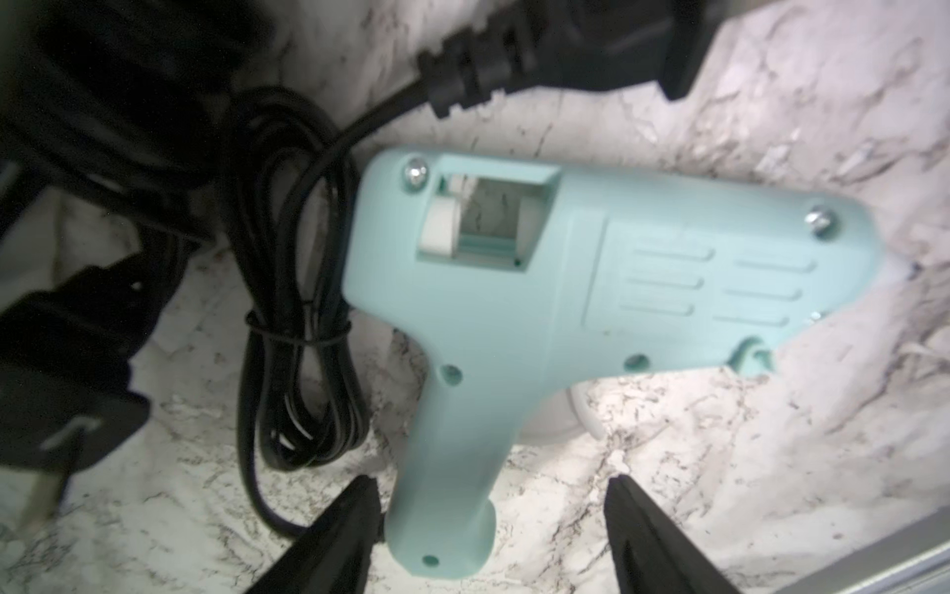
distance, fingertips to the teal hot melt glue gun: 7 cm
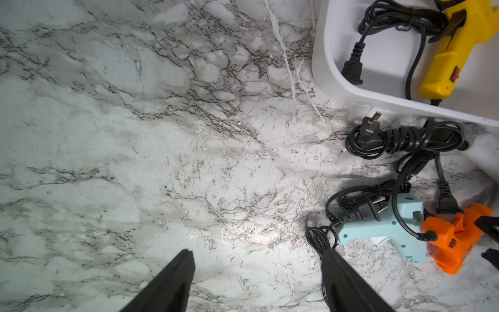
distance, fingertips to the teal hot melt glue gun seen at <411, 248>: 25 cm
